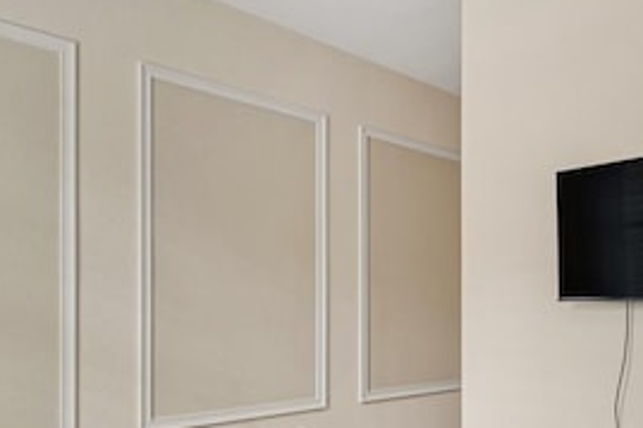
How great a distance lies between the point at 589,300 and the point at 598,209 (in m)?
0.38

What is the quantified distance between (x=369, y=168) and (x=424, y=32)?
0.90 metres

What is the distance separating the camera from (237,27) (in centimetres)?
386

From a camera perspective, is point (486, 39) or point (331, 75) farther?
point (331, 75)

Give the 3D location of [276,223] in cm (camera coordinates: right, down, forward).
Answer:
(-26, 7, 389)

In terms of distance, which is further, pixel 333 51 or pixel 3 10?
pixel 333 51

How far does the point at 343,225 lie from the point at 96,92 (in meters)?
1.69

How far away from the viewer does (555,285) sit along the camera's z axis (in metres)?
2.96

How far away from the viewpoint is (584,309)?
2.84 metres

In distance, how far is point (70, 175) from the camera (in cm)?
307

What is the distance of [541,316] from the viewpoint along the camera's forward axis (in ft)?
9.80

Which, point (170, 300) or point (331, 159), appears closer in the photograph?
point (170, 300)

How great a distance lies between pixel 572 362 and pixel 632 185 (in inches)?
31.2

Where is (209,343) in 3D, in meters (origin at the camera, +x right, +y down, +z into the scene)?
(-0.60, 0.70, 3.50)

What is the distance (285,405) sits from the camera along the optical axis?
378cm

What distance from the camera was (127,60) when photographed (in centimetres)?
337

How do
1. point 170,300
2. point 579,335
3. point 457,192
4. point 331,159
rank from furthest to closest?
point 457,192, point 331,159, point 170,300, point 579,335

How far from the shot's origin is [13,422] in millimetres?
2775

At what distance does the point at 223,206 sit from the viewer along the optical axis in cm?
366

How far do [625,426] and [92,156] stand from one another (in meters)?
2.64

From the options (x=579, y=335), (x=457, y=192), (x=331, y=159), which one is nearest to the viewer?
(x=579, y=335)

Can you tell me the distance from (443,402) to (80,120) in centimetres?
315

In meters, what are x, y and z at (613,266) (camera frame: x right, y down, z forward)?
(1.19, 0.22, 2.67)
